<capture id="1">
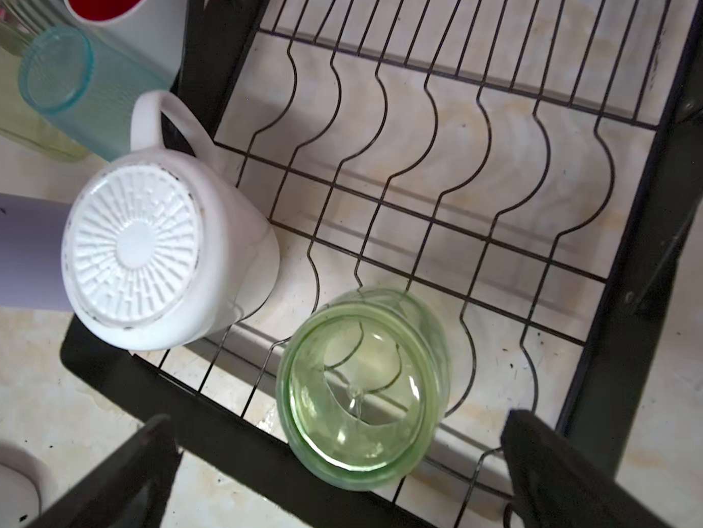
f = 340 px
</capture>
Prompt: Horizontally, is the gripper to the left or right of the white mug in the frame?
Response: Right.

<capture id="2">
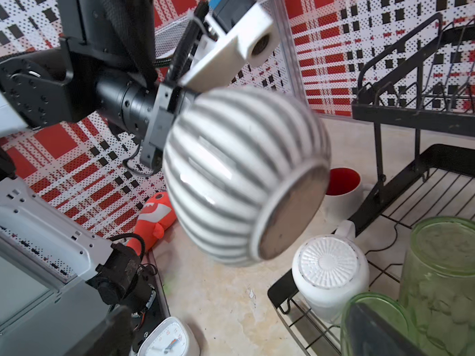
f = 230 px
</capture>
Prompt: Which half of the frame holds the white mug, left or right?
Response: Right.

